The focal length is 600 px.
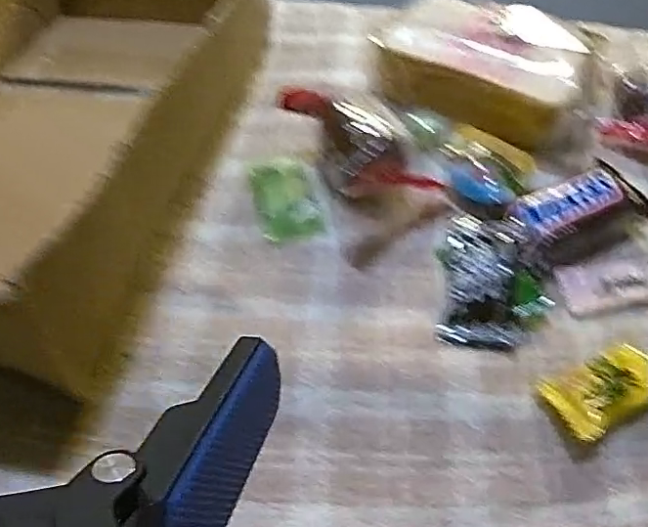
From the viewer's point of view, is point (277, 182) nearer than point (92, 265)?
No

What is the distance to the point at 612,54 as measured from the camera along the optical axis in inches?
13.27

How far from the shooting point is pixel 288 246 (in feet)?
0.78

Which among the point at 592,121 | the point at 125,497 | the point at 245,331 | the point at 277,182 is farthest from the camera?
the point at 592,121

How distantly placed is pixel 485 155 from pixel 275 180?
91 mm

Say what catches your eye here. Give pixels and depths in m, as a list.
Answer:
- yellow packet [599, 389]: 0.183 m
- green sachet [284, 201]: 0.250 m
- bread pack [488, 64]: 0.267 m

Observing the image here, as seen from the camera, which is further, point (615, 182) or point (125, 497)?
point (615, 182)

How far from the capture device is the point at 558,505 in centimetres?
16.5

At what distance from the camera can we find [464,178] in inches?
9.68

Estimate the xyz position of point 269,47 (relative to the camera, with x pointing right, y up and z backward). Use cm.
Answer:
(-3.6, 12.4, -33.7)

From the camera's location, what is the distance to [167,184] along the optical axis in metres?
0.23

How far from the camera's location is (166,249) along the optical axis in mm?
239

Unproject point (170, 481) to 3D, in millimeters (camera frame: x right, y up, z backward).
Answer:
(-23, -31, -81)

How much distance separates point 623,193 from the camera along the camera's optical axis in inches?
8.96

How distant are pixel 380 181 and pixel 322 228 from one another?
3.1cm

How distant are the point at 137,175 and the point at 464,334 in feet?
0.41

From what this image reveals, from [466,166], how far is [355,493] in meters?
0.14

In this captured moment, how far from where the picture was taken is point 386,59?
28.3 cm
